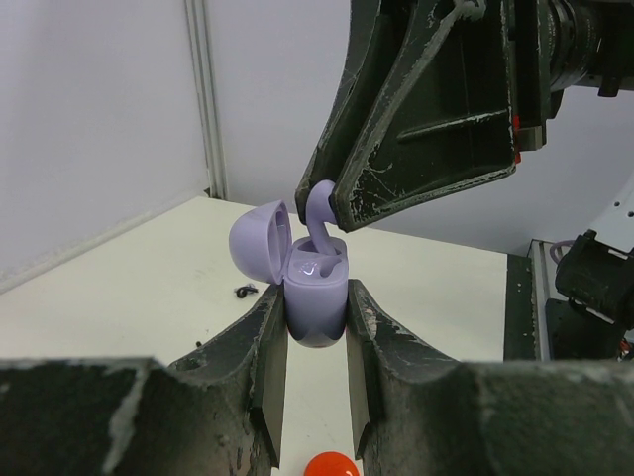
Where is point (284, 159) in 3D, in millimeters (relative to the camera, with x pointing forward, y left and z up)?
(888, 88, 179)

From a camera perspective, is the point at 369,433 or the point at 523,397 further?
the point at 369,433

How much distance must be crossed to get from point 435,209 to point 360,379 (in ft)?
2.428

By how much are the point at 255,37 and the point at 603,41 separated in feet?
2.345

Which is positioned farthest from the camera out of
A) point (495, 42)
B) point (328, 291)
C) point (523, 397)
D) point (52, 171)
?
point (52, 171)

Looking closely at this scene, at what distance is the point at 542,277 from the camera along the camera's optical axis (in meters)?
0.628

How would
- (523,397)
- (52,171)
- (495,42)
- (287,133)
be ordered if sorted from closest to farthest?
1. (523,397)
2. (495,42)
3. (52,171)
4. (287,133)

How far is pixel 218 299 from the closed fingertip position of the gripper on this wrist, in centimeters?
45.4

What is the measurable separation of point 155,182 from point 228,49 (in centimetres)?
32.8

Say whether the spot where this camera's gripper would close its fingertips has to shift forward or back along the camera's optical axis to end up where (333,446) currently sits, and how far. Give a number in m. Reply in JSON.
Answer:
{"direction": "forward", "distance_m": 0.216}

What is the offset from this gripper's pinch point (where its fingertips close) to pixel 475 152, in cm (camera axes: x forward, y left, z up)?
(0.4, -6.3, 5.3)

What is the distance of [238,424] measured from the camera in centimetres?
5.4

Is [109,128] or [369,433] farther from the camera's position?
[109,128]

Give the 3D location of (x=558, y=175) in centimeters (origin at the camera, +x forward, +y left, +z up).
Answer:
(67.6, -41.5, 11.0)

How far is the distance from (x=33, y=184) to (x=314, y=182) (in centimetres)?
64.4

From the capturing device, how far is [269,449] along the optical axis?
0.285 ft

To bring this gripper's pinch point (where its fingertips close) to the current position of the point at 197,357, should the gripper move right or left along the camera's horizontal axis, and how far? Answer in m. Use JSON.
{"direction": "left", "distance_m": 0.023}

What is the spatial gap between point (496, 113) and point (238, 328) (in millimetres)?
120

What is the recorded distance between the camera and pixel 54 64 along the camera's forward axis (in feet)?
1.923

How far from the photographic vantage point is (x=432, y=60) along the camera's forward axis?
0.136 meters

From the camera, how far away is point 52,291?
0.585 m

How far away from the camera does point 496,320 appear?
0.533 metres

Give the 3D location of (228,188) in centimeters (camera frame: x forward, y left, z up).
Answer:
(99.5, 24.4, 12.4)

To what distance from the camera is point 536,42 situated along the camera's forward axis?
0.142 m

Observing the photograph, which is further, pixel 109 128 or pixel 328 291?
pixel 109 128

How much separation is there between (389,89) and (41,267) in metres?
0.704

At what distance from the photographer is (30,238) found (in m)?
0.608
